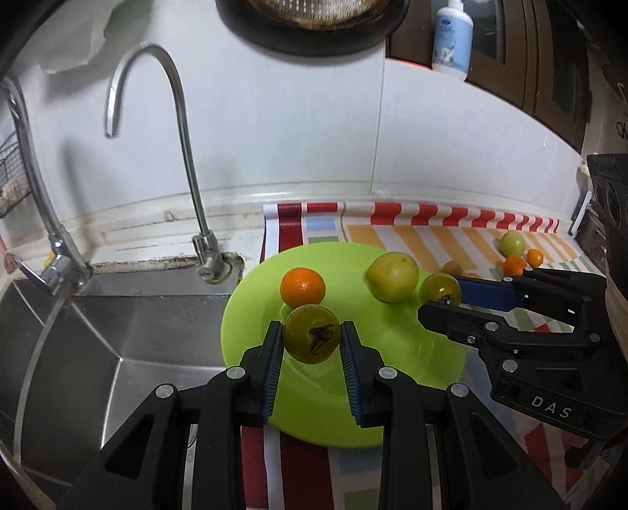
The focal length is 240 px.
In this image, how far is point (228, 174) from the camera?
0.992 feet

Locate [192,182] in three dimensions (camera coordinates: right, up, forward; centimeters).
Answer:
(-11.8, 8.4, 20.9)

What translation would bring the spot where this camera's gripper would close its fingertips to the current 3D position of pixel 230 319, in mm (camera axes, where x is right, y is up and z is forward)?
(-69, -11, 65)

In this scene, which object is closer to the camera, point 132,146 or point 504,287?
point 504,287

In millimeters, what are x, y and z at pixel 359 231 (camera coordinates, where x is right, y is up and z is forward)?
(69, 51, 340)

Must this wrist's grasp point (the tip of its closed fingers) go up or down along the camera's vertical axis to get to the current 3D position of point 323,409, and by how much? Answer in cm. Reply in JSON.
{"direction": "down", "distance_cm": 6.5}

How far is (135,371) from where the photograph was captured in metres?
0.354

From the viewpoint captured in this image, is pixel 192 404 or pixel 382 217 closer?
pixel 192 404

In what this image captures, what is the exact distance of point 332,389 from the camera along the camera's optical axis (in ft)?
0.545

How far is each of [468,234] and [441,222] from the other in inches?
2.19

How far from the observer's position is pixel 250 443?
0.136 metres

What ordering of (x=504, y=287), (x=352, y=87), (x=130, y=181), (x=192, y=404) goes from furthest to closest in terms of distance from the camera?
(x=130, y=181) > (x=352, y=87) > (x=504, y=287) > (x=192, y=404)

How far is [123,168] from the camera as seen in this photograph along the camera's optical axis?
10.25 inches

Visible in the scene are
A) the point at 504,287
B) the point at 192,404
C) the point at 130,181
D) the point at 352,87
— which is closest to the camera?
the point at 192,404

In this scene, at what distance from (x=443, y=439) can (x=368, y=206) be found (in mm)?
307

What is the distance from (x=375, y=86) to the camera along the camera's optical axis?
0.236 metres

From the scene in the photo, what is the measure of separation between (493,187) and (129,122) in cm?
61.1

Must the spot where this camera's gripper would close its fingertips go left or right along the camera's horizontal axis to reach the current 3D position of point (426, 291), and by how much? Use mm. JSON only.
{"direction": "right", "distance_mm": 72}

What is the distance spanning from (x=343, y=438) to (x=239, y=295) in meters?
0.152

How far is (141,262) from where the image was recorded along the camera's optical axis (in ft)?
0.968

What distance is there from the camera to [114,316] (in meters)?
0.265

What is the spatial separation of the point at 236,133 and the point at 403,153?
232 mm

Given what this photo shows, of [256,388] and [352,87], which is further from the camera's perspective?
[352,87]

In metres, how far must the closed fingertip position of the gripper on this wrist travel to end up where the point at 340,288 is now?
0.121

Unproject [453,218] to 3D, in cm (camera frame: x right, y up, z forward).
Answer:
(24.3, 8.2, 35.4)

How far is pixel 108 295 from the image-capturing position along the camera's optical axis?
25.9 centimetres

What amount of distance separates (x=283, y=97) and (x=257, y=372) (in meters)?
0.293
